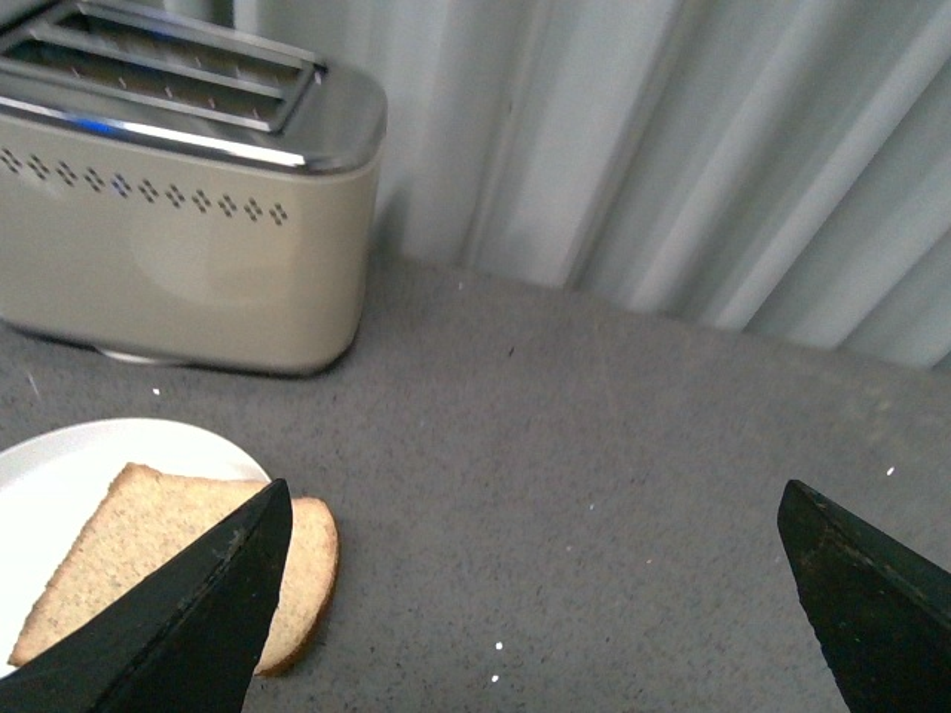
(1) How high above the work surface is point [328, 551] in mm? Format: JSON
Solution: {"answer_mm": 38}
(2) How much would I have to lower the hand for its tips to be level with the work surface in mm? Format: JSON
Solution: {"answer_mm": 254}
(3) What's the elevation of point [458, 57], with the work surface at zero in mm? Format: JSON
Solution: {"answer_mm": 190}
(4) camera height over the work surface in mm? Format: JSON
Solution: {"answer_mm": 335}
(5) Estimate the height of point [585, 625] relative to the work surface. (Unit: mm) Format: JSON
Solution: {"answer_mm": 0}
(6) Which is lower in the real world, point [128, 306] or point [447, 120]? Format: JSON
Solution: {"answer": "point [128, 306]"}
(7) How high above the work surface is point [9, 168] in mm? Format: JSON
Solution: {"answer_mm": 145}
